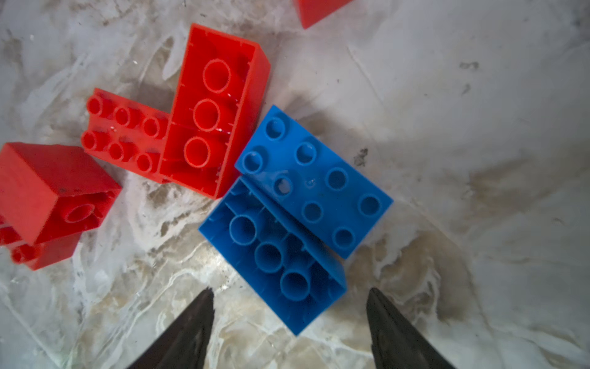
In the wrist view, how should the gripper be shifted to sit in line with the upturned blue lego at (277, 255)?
left: 0.2 inches / up: 0.5 inches

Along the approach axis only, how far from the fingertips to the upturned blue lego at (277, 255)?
about 0.5 inches

